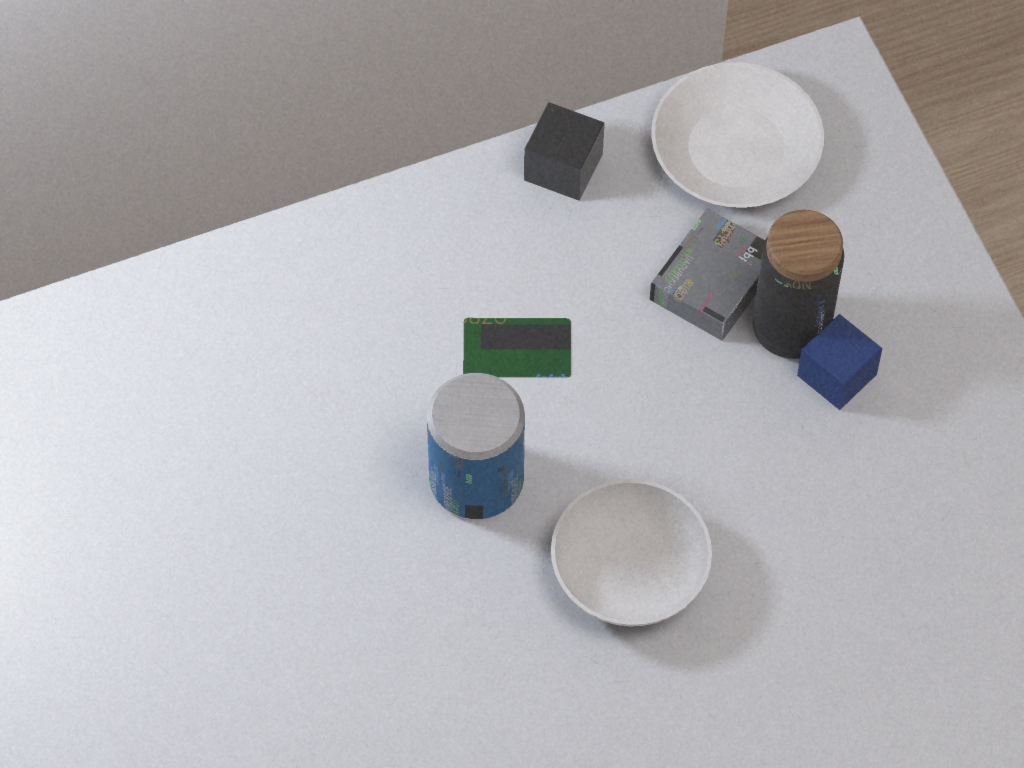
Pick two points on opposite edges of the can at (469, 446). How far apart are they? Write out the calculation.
True size ≈ 7.2 cm
Endpoints: (428, 446), (523, 446)
Apparent size = 523 − 428 = 95 px
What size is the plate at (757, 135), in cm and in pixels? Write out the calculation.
True size ≈ 14.0 cm
Endpoints: (652, 129), (823, 140)
Apparent size = √((823 − 652)² + (140 − 129)²) = 171 px
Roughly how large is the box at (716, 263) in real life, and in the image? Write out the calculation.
True size ≈ 9.0 cm
Endpoints: (685, 319), (738, 226)
Apparent size = √((738 − 685)² + (319 − 226)²) = 107 px
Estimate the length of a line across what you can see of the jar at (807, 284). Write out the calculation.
True size ≈ 6.2 cm
Endpoints: (759, 278), (838, 289)
Apparent size = √((838 − 759)² + (289 − 278)²) = 80 px
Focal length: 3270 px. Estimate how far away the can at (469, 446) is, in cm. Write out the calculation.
Distance from the camera = focal length × true size ÷ apparent size = 3270 × 7.2 ÷ 95 = 247.8 cm
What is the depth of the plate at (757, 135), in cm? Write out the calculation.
Distance from the camera = focal length × true size ÷ apparent size = 3270 × 14.0 ÷ 171 = 267.7 cm
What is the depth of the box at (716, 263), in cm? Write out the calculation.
Distance from the camera = focal length × true size ÷ apparent size = 3270 × 9.0 ÷ 107 = 275.0 cm
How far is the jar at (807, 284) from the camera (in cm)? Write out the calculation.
Distance from the camera = focal length × true size ÷ apparent size = 3270 × 6.2 ÷ 80 = 253.4 cm
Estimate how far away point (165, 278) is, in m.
2.642
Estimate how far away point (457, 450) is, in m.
2.445
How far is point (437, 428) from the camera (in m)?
2.453
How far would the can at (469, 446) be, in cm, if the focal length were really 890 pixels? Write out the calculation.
Distance from the camera = focal length × true size ÷ apparent size = 890 × 7.2 ÷ 95 = 67.5 cm
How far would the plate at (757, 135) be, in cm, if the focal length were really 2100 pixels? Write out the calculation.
Distance from the camera = focal length × true size ÷ apparent size = 2100 × 14.0 ÷ 171 = 171.9 cm
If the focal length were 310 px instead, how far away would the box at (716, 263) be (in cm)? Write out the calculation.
Distance from the camera = focal length × true size ÷ apparent size = 310 × 9.0 ÷ 107 = 26.1 cm
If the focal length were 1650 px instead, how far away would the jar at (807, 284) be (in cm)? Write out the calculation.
Distance from the camera = focal length × true size ÷ apparent size = 1650 × 6.2 ÷ 80 = 127.9 cm
